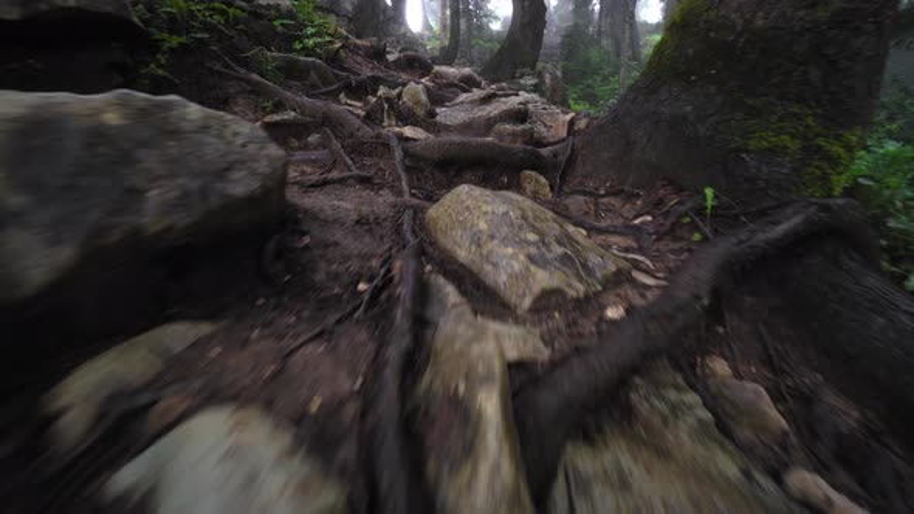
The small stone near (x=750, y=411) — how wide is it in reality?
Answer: 9.2 centimeters
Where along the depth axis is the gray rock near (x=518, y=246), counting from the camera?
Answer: 94.5 centimeters
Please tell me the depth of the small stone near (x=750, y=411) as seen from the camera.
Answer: 73.5 centimeters
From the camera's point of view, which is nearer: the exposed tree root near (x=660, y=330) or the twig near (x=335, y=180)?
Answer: the exposed tree root
